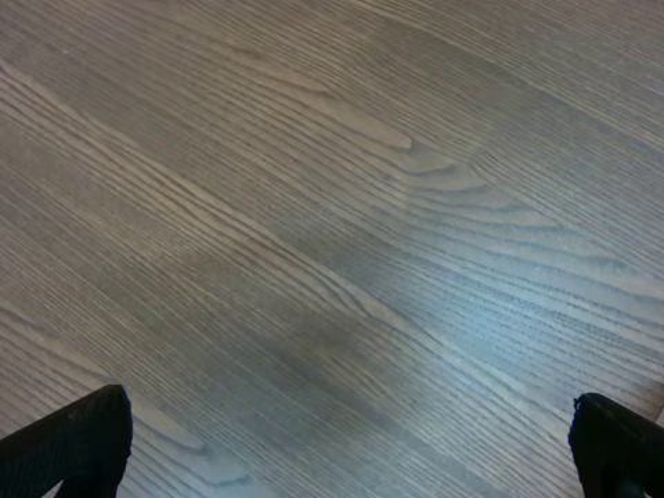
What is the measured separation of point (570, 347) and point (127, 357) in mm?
338

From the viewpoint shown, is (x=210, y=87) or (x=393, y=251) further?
(x=210, y=87)

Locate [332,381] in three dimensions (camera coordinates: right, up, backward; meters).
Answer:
(0.001, -0.099, -0.338)

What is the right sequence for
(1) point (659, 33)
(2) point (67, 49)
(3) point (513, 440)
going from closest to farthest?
(3) point (513, 440)
(1) point (659, 33)
(2) point (67, 49)

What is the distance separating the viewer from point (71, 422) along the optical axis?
0.078 meters

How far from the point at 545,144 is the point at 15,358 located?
45.4 centimetres

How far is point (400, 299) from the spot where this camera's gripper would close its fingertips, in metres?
0.251

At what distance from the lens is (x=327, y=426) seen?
334 mm

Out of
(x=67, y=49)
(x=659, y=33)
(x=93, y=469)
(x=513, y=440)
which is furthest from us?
(x=67, y=49)

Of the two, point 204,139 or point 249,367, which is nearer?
point 249,367

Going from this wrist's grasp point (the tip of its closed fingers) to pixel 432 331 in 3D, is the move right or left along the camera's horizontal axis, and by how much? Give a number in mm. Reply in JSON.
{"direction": "right", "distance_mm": 72}

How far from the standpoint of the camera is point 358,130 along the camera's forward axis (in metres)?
0.364

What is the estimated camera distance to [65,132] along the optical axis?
392 mm

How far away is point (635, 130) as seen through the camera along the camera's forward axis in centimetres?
33.9

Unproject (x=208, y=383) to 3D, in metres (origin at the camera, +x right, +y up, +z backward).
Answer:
(-0.094, -0.103, -0.348)

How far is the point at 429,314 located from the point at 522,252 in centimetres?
8.6

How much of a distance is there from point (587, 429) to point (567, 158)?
0.307 metres

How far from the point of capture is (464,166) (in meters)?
0.350

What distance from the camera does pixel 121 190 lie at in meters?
0.379

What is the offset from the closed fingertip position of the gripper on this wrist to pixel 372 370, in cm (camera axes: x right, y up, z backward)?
(2.7, -5.7, -24.1)

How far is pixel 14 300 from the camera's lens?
1.232 feet

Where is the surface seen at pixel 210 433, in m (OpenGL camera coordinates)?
(-0.091, -0.140, -0.343)

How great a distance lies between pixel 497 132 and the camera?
0.351 metres

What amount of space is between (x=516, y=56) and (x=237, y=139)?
9.39 inches

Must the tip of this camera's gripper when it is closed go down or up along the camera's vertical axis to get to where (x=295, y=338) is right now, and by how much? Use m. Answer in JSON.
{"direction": "down", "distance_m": 0.034}

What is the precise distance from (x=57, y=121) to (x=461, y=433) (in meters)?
0.416

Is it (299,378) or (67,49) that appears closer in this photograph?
(299,378)
